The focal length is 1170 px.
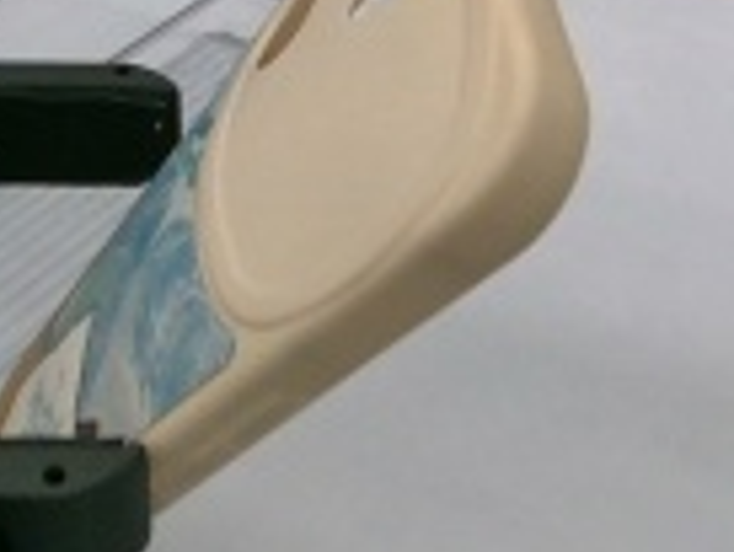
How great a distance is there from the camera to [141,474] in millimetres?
156

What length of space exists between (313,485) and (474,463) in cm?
4.3

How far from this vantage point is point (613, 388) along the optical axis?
1.061 ft

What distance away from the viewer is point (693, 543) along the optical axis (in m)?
0.283

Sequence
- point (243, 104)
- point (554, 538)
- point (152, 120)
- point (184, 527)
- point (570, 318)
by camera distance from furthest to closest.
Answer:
1. point (570, 318)
2. point (184, 527)
3. point (554, 538)
4. point (152, 120)
5. point (243, 104)

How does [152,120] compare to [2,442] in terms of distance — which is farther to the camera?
[152,120]

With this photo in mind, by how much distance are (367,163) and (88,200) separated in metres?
0.309

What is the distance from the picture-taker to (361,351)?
5.48 inches

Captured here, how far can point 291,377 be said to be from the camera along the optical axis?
14.3cm

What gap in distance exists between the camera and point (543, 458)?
0.311 meters

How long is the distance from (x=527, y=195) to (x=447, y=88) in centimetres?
1.8

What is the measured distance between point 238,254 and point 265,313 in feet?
0.048

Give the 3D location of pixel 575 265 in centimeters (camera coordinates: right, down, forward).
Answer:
(6.4, -0.4, 36.3)

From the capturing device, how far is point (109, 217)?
16.66 inches

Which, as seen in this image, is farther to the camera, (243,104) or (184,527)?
(184,527)

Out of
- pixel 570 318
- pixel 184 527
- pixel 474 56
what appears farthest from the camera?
pixel 570 318

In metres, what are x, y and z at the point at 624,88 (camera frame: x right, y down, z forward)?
(0.094, -0.069, 0.428)

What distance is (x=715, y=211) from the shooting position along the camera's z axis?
368 millimetres

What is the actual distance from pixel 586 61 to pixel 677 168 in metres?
0.078

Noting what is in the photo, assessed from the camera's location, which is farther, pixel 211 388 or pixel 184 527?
pixel 184 527

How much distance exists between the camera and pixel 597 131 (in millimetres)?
413

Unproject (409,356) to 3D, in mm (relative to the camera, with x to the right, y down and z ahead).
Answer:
(12, 23, 348)
